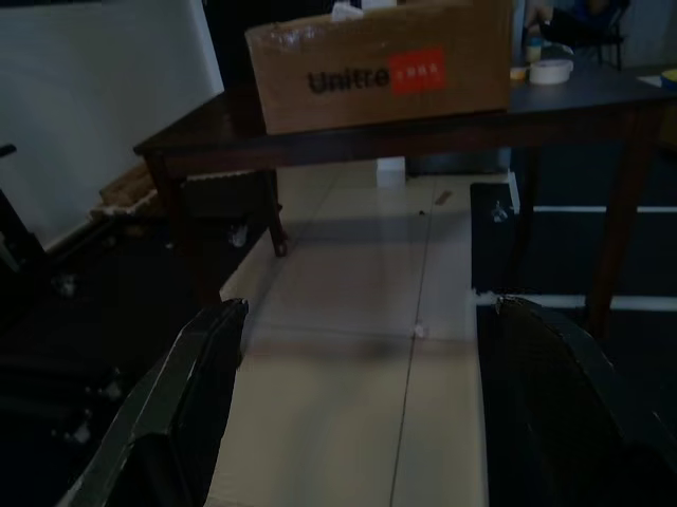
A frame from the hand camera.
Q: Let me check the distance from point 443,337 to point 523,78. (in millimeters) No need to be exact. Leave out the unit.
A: 664
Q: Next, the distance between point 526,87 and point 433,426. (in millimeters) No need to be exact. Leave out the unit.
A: 740
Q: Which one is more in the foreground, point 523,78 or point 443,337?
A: point 523,78
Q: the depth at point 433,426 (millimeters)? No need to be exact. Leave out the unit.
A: 938
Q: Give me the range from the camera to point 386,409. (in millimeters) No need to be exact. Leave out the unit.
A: 994
